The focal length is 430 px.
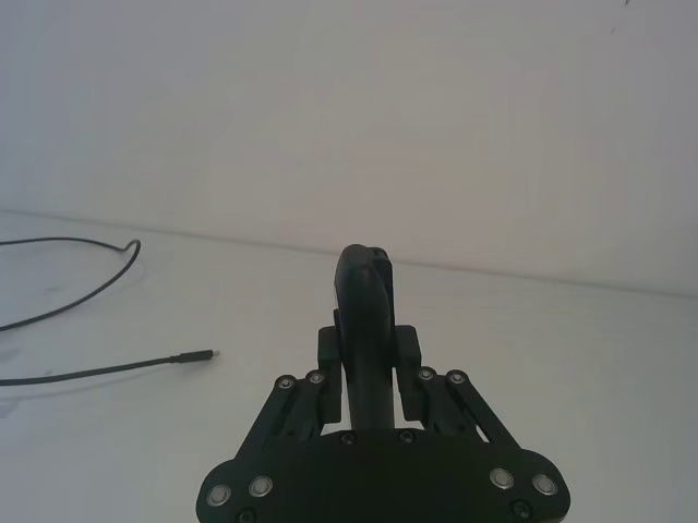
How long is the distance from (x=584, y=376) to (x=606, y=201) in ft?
0.81

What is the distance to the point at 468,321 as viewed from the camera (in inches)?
19.22

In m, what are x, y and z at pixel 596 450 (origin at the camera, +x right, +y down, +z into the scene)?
(0.202, 0.156, 0.350)

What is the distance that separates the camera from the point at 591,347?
45.8cm

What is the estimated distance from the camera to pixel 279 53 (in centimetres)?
55.8

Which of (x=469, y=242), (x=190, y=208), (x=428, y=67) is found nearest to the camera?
(x=428, y=67)

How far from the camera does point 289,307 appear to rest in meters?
0.50

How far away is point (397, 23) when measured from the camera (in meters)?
0.51

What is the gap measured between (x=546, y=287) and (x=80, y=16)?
2.420ft

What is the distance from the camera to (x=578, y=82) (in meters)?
0.49

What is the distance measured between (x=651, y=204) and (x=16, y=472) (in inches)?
27.68

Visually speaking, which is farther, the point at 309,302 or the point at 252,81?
the point at 252,81

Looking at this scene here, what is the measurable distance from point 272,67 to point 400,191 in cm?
24.0

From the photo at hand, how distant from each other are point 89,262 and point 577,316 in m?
0.63

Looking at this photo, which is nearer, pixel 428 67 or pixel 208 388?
pixel 208 388

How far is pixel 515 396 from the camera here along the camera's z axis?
39.6cm

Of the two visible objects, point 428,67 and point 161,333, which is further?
point 428,67

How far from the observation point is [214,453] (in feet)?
1.10

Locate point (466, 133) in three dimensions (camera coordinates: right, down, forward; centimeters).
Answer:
(14.8, -16.5, 54.8)

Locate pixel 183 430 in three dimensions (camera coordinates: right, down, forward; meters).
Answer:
(-0.138, 0.140, 0.352)

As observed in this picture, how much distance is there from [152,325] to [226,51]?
37.1 centimetres

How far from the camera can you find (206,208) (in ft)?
2.29

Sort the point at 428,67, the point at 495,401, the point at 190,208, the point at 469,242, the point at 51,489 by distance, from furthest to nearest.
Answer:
1. the point at 190,208
2. the point at 469,242
3. the point at 428,67
4. the point at 495,401
5. the point at 51,489
